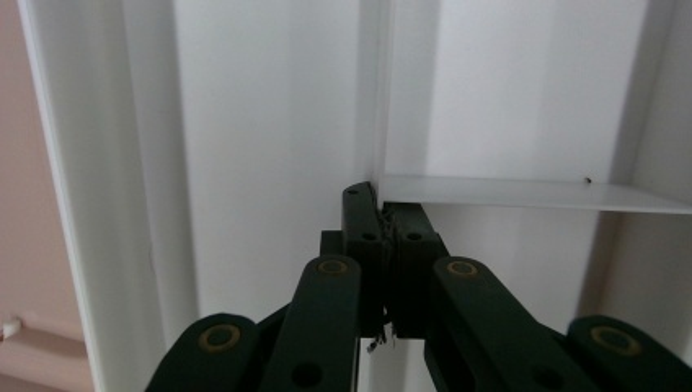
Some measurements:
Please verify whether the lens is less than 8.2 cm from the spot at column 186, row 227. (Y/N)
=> N.
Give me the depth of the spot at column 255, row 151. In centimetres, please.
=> Approximately 18.0 cm.
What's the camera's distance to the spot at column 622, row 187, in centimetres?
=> Approximately 16.5 cm.
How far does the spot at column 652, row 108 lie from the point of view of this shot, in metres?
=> Approximately 0.159 m.
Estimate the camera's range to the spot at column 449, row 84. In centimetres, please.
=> Approximately 16.4 cm.
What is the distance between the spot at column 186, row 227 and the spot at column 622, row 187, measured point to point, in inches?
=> Approximately 8.6 in.
